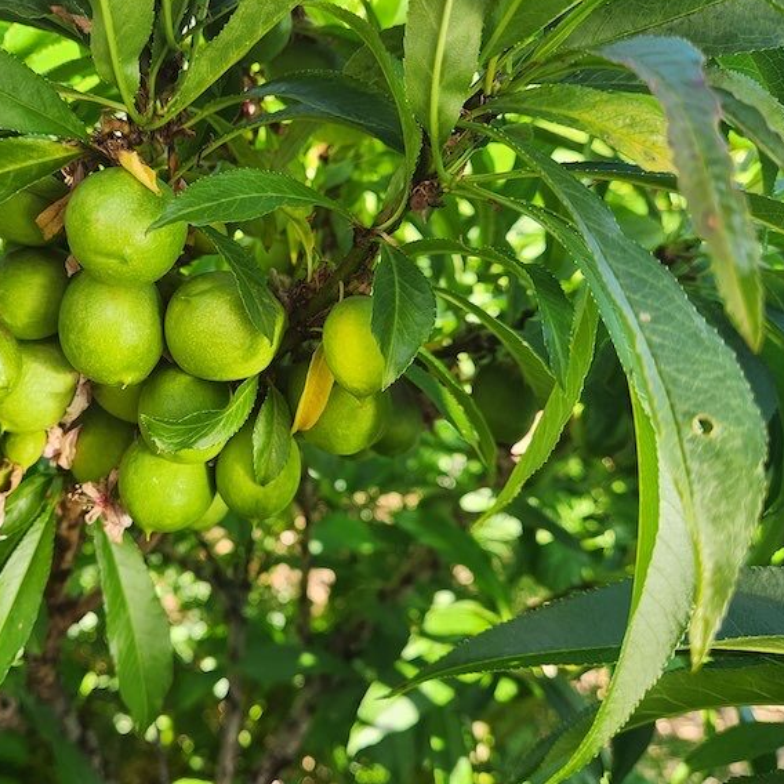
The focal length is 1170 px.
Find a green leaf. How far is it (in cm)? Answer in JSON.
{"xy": [703, 171], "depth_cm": 24.8}
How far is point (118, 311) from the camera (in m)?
0.37
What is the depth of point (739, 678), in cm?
37.6
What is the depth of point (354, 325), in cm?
36.6
